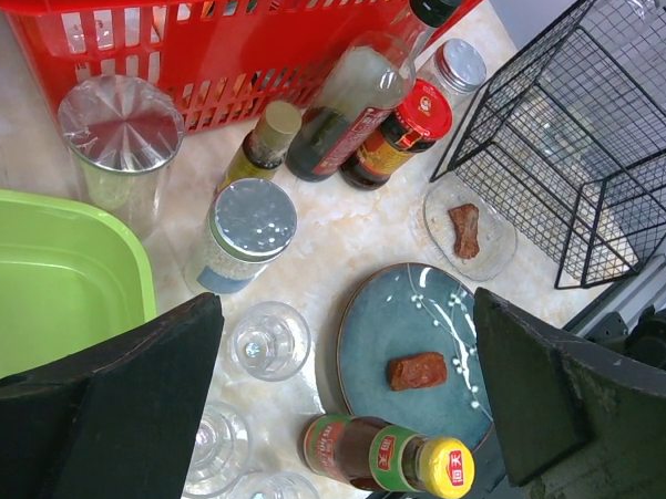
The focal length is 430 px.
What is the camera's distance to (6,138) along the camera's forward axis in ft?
1.226

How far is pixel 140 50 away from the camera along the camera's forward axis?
0.891 feet

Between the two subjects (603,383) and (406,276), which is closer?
(603,383)

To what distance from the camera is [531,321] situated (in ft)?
0.356

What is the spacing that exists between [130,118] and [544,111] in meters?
0.684

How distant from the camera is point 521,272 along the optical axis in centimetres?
59.2

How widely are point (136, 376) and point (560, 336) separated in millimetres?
94

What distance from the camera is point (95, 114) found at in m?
0.258

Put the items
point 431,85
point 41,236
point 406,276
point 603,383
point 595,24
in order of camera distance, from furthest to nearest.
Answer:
1. point 595,24
2. point 406,276
3. point 431,85
4. point 41,236
5. point 603,383

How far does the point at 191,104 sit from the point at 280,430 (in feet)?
0.991

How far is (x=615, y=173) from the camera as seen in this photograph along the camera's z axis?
2.250ft

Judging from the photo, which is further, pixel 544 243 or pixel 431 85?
pixel 544 243

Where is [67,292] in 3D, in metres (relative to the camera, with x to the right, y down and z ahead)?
(-0.217, 0.035, 0.355)

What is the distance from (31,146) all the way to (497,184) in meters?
0.555

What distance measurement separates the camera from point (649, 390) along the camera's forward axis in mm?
65

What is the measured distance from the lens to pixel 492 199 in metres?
0.603

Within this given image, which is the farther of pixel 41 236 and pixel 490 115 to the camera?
pixel 490 115

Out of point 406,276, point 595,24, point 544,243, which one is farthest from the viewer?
point 544,243

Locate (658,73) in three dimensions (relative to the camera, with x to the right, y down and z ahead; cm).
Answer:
(42.9, -23.2, 55.2)

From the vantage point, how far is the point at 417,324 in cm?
48.4

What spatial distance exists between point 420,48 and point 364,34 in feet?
0.172

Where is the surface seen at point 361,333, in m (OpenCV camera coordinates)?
(0.030, 0.086, 0.442)

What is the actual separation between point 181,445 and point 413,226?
451 mm
